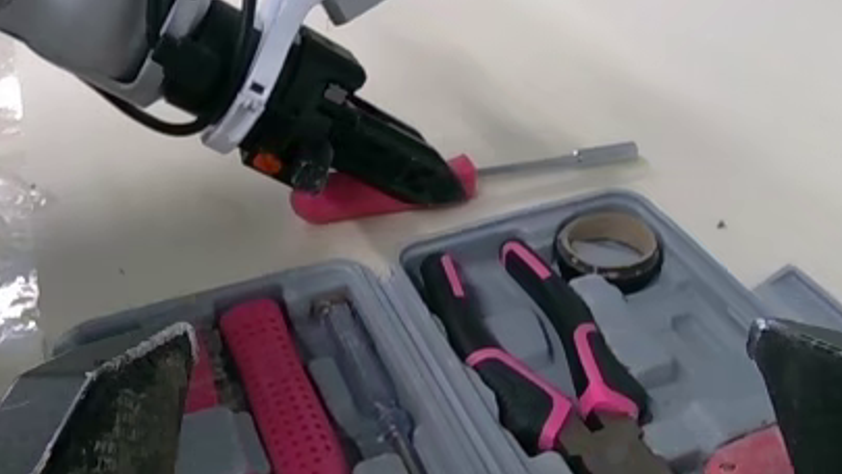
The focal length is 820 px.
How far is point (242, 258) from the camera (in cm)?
35.1
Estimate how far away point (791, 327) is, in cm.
9.5
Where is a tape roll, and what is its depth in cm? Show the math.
Position in the image: (624, 227)
Opposite edges: (559, 235), (661, 261)
Size in the image = √((661 − 559)² + (261 − 235)²) = 105 px
Actual size ≈ 4.1 cm
Distance from the camera = focal length × actual size / size in the image = 820 × 4.1 / 105 = 32.0 cm
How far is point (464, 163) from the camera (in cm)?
38.2
